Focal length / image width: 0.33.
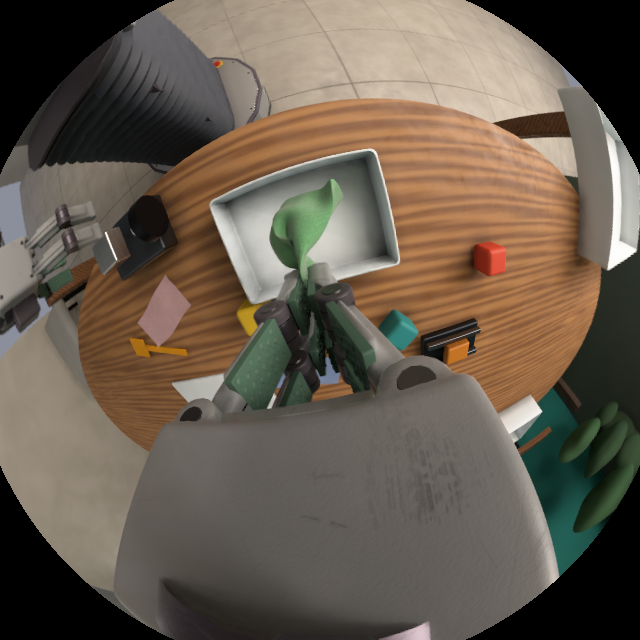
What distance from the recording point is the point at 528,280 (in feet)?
1.071

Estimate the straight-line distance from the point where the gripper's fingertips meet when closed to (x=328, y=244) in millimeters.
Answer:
201

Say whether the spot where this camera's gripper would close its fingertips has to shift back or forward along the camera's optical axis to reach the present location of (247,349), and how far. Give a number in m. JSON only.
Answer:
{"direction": "back", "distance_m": 0.061}

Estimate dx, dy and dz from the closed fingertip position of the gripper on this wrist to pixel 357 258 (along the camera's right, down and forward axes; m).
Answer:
(0.059, -0.089, 0.181)

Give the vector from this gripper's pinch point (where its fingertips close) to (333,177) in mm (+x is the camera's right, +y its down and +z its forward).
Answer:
(20, -192, 118)

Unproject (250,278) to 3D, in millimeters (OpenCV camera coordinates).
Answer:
(-106, -63, 307)

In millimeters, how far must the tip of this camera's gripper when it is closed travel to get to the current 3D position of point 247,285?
197

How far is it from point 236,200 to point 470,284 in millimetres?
434

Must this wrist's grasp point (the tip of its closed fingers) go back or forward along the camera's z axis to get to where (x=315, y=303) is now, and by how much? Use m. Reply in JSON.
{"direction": "back", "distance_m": 0.036}

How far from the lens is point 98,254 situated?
17.9 centimetres

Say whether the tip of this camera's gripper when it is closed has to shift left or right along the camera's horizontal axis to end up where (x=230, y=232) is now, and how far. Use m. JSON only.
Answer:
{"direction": "left", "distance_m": 0.126}

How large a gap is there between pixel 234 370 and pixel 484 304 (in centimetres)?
48.7

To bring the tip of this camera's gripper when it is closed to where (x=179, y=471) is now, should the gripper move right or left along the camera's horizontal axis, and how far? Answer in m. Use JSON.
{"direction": "left", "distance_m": 0.028}

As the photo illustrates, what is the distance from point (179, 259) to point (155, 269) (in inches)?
2.58

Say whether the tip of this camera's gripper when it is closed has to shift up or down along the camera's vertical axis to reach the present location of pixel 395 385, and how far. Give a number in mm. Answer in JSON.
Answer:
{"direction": "down", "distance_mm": 17}

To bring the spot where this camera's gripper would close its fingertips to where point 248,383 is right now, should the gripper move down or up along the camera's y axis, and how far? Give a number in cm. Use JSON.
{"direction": "down", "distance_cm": 2.5}

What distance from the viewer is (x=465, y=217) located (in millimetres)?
271

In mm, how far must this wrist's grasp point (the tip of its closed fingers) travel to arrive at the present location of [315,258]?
201

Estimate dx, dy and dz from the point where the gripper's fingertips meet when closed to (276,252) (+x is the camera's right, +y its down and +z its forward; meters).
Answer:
(-0.027, -0.040, 0.004)

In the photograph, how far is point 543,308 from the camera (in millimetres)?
368
